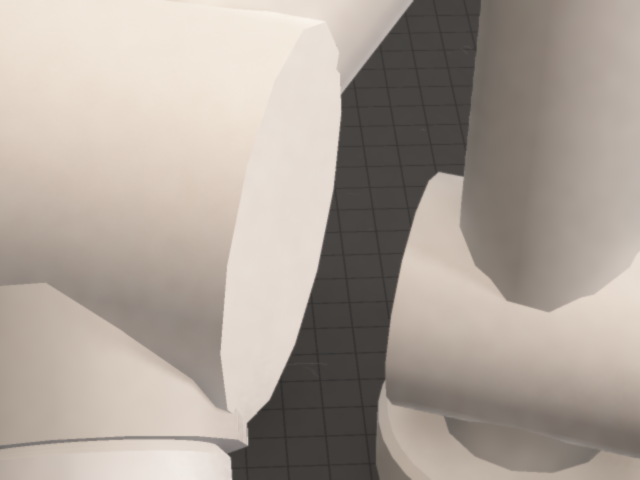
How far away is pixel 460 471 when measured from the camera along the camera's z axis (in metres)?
0.853

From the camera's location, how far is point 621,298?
793mm

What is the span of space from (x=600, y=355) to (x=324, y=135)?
303mm

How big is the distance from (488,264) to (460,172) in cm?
28.1

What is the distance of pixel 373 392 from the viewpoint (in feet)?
3.087

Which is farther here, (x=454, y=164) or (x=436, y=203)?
(x=454, y=164)

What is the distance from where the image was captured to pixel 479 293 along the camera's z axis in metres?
0.804

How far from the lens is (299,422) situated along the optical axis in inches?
36.38

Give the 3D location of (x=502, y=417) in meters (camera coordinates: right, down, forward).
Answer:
(0.076, 0.074, 0.826)

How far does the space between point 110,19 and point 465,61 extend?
0.701 m

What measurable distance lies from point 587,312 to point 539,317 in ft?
0.063

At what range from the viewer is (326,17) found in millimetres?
510

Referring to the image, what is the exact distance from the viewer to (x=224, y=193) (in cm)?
44.8

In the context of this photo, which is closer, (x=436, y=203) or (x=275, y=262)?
(x=275, y=262)

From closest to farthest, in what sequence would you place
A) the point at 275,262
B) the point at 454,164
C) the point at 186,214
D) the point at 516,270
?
the point at 186,214 → the point at 275,262 → the point at 516,270 → the point at 454,164

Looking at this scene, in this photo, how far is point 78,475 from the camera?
1.504 ft

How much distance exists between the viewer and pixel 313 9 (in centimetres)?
50.7

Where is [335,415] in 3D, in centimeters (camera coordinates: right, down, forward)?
(0.7, 8.2, 92.8)

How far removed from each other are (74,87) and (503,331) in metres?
0.372

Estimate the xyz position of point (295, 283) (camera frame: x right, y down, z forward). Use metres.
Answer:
(-0.006, 0.011, 0.522)

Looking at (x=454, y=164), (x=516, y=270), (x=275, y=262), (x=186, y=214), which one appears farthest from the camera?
(x=454, y=164)

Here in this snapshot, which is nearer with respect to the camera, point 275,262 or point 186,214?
point 186,214

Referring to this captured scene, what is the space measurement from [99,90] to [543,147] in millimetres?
325
